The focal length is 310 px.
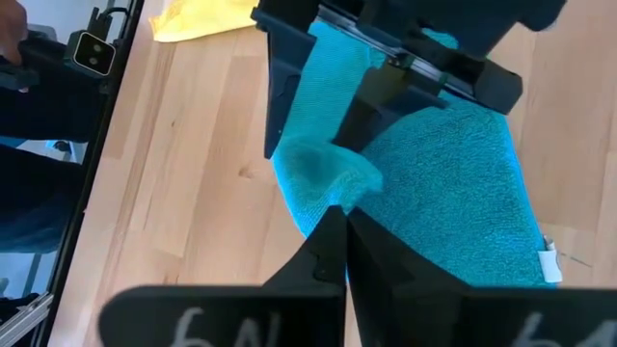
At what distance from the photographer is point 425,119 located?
242 mm

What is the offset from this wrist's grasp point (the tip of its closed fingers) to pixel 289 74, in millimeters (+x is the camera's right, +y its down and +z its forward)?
(-19, -65, 41)

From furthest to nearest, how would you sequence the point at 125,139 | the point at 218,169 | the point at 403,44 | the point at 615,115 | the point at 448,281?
the point at 125,139 > the point at 218,169 > the point at 615,115 > the point at 403,44 > the point at 448,281

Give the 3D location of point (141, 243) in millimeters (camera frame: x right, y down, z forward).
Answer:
(-184, 79, 346)

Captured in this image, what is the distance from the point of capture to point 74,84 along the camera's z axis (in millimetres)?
410

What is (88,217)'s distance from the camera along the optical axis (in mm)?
391

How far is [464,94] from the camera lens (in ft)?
0.530

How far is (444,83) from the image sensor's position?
0.159 meters

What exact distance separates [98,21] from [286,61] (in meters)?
0.396

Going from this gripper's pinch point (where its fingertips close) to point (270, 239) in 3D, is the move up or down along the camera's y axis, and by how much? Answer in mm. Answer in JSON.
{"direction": "down", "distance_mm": 42}

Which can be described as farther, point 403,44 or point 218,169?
point 218,169

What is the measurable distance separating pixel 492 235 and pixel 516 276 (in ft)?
0.092

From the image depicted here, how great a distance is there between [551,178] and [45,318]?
1.812 ft

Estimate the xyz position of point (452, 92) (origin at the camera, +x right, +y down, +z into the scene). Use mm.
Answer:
(75, -42, 161)

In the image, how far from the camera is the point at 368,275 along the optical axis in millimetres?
79

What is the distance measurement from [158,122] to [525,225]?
37.2 cm

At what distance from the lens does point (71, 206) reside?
1.323 ft

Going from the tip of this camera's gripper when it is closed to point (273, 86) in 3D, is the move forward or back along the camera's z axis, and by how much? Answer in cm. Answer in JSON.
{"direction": "forward", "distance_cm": 4.5}

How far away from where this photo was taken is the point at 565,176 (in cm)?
20.5

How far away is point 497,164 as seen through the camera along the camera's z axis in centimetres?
21.8

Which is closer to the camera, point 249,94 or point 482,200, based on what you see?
point 482,200

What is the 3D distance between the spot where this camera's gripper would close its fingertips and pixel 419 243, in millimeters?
141

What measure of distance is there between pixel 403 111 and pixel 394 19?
0.047 meters

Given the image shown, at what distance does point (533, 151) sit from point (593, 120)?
3.9 centimetres

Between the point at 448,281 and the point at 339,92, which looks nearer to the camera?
the point at 448,281

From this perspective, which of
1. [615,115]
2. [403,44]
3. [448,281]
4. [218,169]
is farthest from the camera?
[218,169]

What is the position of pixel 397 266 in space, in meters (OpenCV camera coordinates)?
(0.020, 0.020, 0.068)
